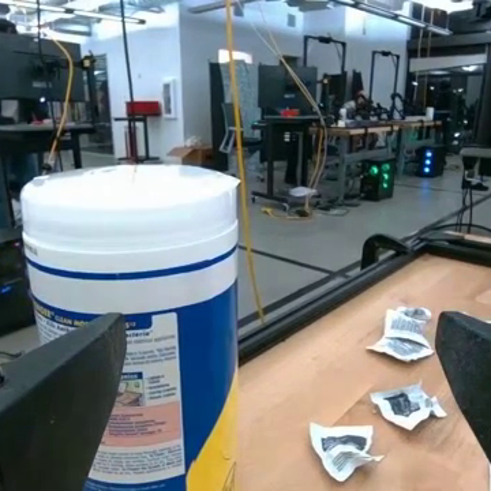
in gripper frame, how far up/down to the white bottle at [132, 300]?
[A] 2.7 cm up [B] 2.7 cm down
B
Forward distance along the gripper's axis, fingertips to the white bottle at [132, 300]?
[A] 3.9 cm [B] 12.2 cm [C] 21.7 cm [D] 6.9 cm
D
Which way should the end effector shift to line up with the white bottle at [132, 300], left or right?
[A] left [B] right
A
